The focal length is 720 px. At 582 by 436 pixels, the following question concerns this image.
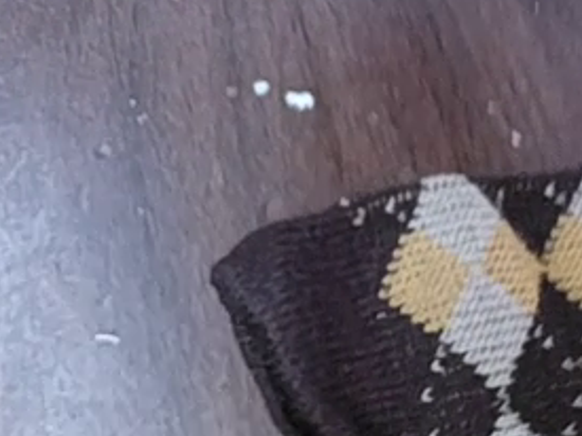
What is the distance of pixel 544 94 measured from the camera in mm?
124

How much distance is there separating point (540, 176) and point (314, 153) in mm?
38

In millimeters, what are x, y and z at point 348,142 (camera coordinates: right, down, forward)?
(10, -13, 120)

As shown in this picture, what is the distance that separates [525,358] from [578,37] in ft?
0.21

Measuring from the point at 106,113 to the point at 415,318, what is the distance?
6.2 cm

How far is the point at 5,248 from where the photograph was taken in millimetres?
114

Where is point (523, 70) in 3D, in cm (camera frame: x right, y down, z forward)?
(4.3, -2.7, 12.5)

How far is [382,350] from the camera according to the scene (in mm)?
103

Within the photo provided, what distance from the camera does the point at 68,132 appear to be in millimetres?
120

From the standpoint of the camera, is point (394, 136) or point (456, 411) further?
point (394, 136)

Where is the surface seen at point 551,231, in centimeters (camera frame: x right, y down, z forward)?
(4.1, 0.3, 10.8)

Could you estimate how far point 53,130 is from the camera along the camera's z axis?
0.395 feet

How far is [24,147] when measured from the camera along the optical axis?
0.12 m

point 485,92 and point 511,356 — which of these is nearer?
point 511,356

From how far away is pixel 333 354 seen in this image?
10.3 centimetres

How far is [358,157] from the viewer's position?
0.393 ft

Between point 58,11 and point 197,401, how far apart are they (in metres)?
0.07

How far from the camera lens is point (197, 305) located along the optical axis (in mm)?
112

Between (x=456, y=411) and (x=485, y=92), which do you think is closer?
(x=456, y=411)

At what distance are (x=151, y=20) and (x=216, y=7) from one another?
12 millimetres

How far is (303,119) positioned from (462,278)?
1.51 inches
